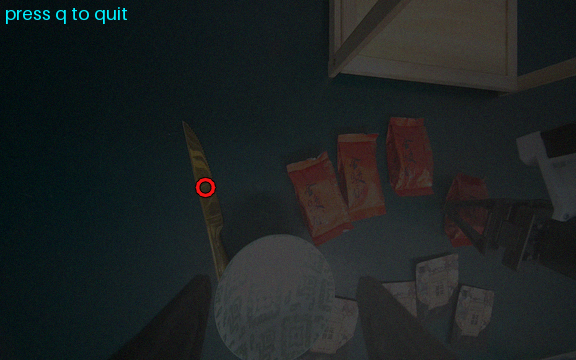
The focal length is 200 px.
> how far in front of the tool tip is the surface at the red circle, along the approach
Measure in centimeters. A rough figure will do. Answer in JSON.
{"result_cm": 14}
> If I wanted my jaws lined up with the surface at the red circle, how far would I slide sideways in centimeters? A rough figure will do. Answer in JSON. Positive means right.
{"right_cm": -9}
